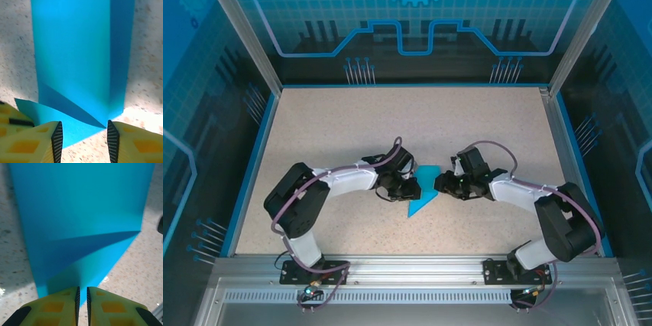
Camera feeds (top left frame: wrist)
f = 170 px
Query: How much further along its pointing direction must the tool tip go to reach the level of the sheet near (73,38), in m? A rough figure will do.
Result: 0.06 metres.
